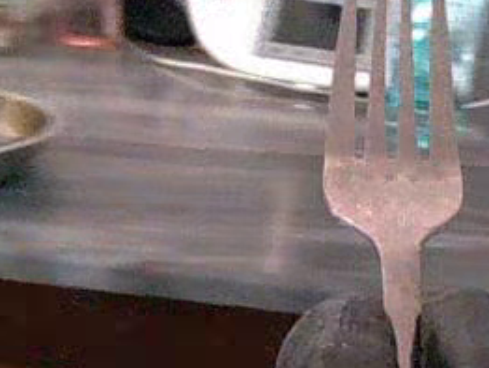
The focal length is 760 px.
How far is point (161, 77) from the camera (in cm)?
72.8
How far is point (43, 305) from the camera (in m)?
0.393
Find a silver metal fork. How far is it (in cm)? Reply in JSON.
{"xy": [396, 197], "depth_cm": 12.0}
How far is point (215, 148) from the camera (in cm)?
54.5
